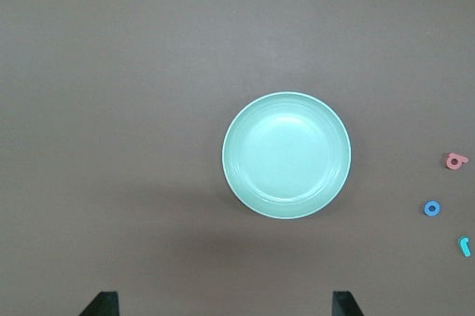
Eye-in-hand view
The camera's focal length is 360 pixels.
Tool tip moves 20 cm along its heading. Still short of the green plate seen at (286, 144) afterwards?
Yes
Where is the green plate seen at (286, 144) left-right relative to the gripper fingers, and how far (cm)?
7 right
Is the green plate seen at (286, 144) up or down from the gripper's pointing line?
up
